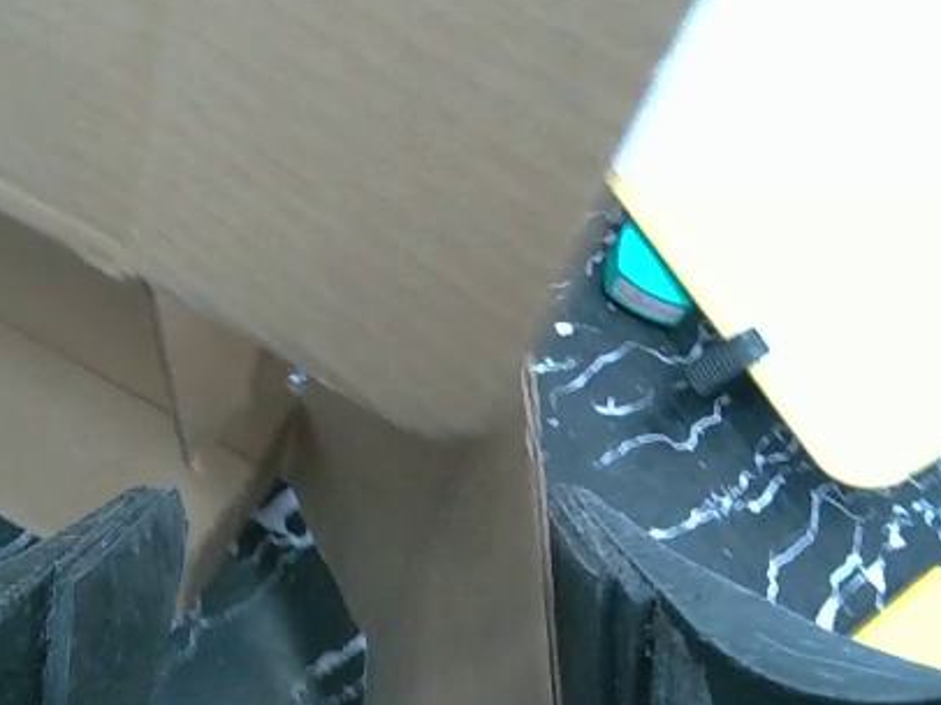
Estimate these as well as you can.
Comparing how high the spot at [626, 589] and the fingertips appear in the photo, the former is lower.
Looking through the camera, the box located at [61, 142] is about 11.4 cm away.
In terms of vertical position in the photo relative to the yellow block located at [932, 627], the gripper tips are further up.
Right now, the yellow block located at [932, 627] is 26.6 cm from the gripper tips.
